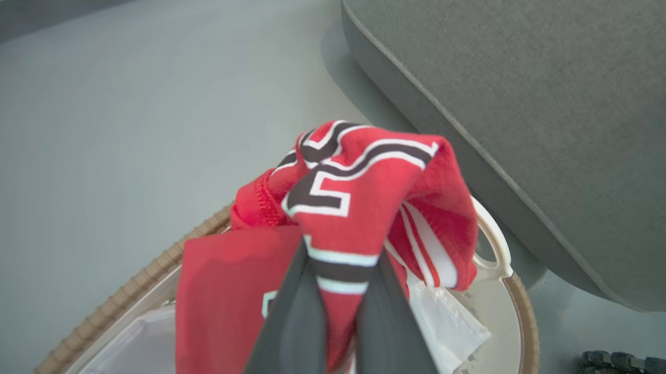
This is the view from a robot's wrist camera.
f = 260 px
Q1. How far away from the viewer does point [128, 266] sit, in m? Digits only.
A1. 0.250

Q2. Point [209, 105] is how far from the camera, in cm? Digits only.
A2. 33.6

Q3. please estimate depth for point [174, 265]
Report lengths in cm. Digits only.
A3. 14.4

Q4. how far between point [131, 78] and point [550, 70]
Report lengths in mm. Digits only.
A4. 459

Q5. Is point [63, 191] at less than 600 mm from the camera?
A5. yes

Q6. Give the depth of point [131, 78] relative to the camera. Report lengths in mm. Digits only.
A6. 319

